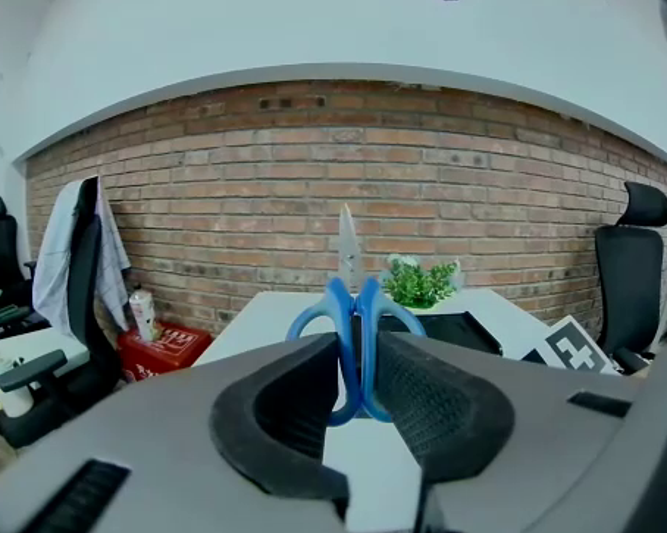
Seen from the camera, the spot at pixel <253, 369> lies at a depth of 7.5 cm.
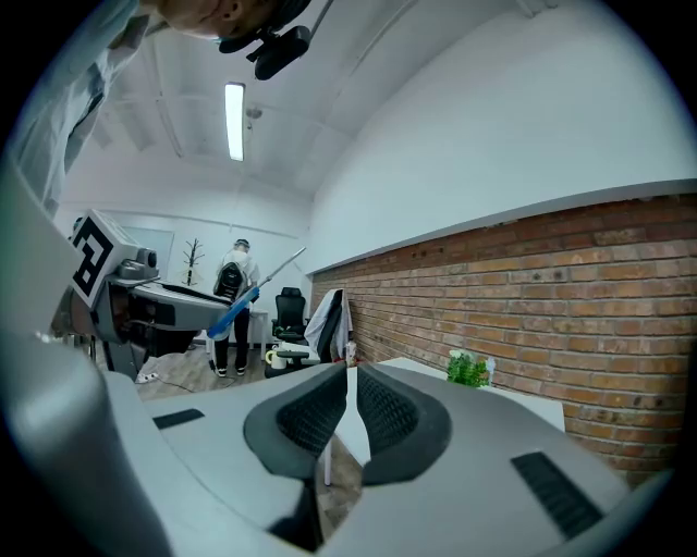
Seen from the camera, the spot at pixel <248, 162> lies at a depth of 249.8 cm.
